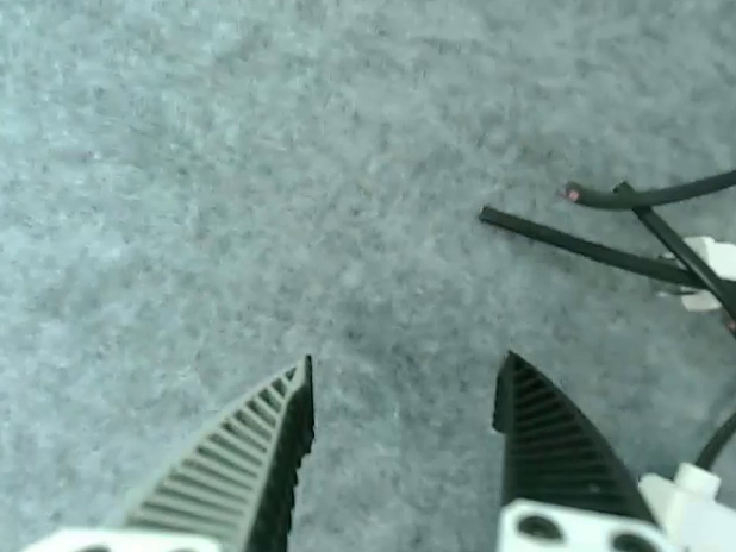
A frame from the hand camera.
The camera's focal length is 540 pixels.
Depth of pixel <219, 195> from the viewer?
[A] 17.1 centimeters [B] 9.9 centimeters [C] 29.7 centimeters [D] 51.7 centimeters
[A]
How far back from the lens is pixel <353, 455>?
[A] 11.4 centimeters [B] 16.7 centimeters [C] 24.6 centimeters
[B]
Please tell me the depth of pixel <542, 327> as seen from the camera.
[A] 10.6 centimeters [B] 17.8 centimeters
[B]
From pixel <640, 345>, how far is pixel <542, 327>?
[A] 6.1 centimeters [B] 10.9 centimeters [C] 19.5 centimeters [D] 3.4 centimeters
[D]
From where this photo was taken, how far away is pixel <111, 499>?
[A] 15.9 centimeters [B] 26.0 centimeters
[A]
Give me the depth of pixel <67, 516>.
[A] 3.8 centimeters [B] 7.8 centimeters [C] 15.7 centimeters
[C]
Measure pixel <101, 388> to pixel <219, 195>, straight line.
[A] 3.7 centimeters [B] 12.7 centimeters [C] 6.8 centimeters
[C]
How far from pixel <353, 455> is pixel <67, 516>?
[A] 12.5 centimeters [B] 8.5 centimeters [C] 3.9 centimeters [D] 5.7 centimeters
[B]
